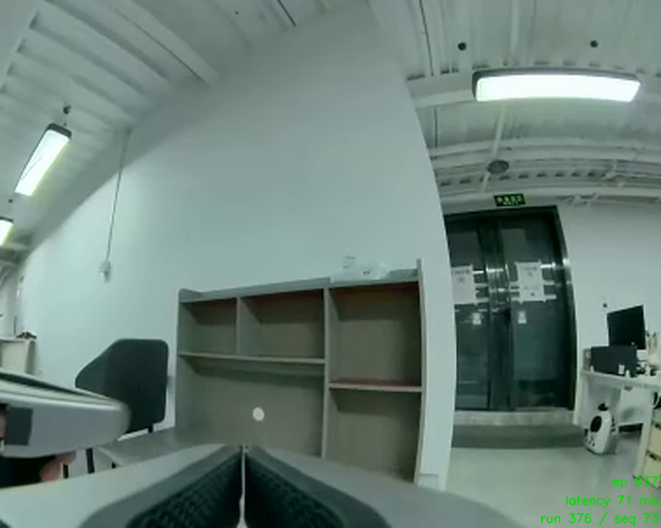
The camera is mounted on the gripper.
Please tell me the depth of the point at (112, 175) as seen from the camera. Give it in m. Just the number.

1.68

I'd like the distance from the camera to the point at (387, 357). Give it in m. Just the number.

0.77

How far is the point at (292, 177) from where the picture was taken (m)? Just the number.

1.06

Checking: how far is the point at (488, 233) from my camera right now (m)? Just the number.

3.32

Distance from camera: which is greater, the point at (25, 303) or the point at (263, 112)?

point at (25, 303)

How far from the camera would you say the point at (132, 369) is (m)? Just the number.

0.74

